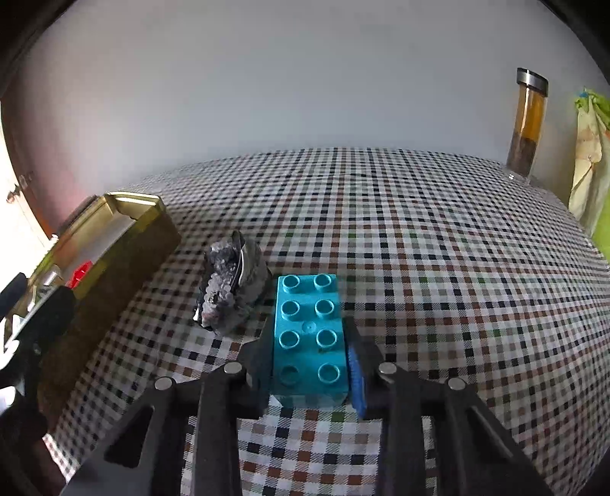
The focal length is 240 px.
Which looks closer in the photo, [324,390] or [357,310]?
[324,390]

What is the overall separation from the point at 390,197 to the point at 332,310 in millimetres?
182

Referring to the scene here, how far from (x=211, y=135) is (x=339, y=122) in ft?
0.749

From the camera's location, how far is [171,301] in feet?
0.539

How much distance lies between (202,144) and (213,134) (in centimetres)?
3.3

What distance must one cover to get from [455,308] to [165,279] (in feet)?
0.770

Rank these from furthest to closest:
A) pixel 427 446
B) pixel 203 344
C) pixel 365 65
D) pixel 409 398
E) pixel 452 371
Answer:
pixel 365 65 → pixel 203 344 → pixel 452 371 → pixel 427 446 → pixel 409 398

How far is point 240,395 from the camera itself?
0.220ft

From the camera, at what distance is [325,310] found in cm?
10.6

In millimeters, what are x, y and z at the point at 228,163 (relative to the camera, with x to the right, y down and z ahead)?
(-134, -166, 355)

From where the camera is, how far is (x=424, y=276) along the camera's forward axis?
0.160m

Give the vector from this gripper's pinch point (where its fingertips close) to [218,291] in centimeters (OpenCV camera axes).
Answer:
(-5.4, -1.9, 0.1)

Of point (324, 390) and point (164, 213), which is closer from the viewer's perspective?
point (324, 390)

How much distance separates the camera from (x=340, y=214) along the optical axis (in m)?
0.221

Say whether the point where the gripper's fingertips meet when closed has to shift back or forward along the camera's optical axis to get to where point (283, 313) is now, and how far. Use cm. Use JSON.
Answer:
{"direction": "back", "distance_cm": 2.6}

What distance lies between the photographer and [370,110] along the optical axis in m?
0.309

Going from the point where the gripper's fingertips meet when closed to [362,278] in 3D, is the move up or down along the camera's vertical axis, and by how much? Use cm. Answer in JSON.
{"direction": "up", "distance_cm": 2.5}

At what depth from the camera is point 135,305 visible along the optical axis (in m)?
0.163

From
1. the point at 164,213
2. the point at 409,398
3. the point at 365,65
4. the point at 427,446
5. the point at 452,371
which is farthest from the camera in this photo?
the point at 365,65

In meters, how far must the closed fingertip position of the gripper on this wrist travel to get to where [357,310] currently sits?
0.036

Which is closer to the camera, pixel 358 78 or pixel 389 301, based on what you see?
pixel 389 301

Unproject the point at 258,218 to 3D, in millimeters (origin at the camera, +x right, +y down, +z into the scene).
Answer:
(-50, -44, 229)

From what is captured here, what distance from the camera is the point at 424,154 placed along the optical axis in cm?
32.9

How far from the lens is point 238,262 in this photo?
0.492 feet

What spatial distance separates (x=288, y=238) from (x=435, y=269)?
0.414 feet

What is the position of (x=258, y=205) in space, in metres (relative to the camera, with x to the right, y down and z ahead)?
(-0.054, -0.062, 0.247)

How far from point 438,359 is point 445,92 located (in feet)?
1.290
